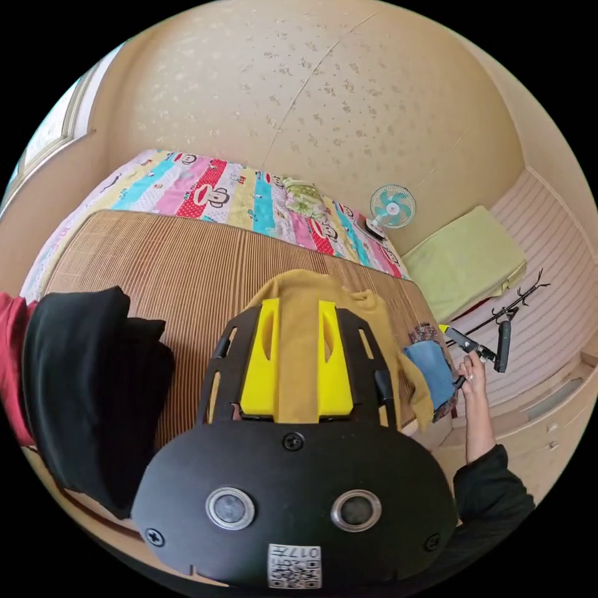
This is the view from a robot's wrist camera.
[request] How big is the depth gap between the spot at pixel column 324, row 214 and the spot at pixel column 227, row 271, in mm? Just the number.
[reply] 586
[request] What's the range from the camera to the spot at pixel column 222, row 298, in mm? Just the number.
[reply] 506
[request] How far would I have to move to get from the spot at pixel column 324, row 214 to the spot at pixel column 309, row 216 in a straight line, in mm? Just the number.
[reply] 135
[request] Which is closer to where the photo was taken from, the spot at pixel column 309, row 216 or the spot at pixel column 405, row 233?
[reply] spot at pixel column 309, row 216
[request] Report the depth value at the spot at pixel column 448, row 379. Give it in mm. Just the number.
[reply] 735
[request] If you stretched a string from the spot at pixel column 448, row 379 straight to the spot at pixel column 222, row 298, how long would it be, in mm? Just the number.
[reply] 1190
